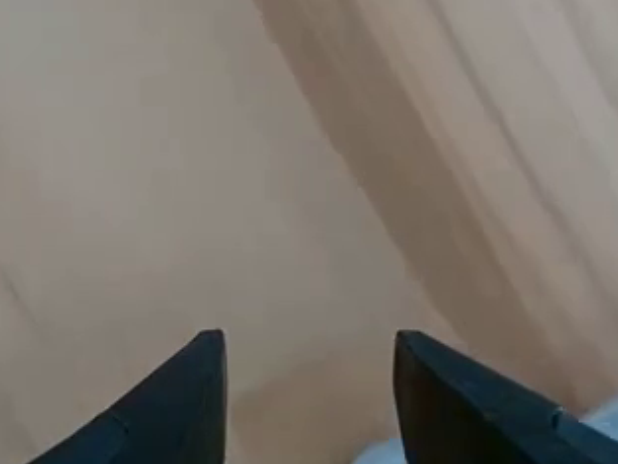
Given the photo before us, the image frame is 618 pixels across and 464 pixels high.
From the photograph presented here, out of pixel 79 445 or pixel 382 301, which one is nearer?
pixel 79 445

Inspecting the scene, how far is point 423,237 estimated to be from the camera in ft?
0.624

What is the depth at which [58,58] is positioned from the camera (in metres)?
0.173

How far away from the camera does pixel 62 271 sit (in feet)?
0.546

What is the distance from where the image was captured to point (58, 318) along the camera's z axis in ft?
0.540

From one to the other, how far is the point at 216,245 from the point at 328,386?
0.050 m

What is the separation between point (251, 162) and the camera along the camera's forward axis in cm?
18.1

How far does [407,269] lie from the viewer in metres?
0.188

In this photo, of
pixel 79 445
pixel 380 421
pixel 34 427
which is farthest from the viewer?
pixel 380 421

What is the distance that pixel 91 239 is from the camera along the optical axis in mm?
169

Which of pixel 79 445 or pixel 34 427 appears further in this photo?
pixel 34 427

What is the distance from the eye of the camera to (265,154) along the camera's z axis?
0.183 meters

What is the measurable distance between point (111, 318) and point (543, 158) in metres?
0.138

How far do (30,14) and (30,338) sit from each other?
0.090 metres

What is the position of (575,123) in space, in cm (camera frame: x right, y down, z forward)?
(8.3, -3.4, 20.6)

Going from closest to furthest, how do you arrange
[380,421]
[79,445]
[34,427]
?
1. [79,445]
2. [34,427]
3. [380,421]

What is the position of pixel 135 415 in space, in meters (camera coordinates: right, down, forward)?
(-0.020, 0.021, 0.070)

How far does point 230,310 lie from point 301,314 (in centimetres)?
2.0

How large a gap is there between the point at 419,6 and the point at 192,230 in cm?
9.8

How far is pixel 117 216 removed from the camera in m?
0.171

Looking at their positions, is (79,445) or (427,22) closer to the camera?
(79,445)

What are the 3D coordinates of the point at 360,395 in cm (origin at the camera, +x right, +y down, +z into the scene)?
(1.4, 4.6, 18.0)
